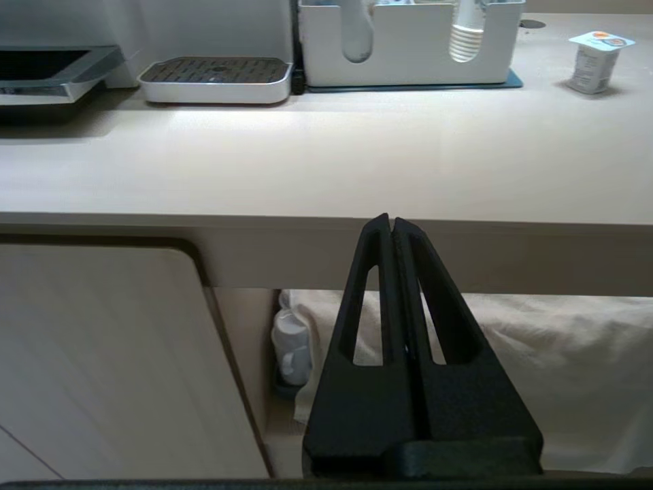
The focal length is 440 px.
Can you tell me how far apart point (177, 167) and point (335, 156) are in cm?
16.3

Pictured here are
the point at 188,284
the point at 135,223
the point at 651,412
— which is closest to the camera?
the point at 135,223

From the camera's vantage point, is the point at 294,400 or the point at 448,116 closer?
the point at 448,116

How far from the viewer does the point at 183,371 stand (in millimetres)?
572

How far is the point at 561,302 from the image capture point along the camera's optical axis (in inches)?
27.36

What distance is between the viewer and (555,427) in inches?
27.80

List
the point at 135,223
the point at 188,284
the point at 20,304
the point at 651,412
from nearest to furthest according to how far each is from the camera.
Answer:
the point at 135,223
the point at 188,284
the point at 20,304
the point at 651,412

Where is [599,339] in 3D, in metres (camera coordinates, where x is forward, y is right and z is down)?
(0.660, 0.428, 0.147)

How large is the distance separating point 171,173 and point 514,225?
1.104 ft

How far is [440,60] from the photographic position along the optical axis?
0.574 meters

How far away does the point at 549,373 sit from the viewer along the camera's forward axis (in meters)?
0.683

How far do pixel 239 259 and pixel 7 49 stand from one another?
43.0cm

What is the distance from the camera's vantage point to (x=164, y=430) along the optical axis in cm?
69.5

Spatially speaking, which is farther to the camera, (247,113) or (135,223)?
(247,113)

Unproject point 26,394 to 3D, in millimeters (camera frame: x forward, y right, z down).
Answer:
(647, -424, 212)

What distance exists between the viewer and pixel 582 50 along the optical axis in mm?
551

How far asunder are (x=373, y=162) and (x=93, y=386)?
48.5 centimetres

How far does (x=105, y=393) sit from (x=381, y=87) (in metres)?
0.566

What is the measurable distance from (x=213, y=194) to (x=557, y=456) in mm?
688

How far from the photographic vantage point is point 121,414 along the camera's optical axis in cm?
66.5

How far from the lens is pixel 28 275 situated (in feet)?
1.525

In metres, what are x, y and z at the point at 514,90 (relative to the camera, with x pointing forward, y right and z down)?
(0.586, 0.256, -0.210)
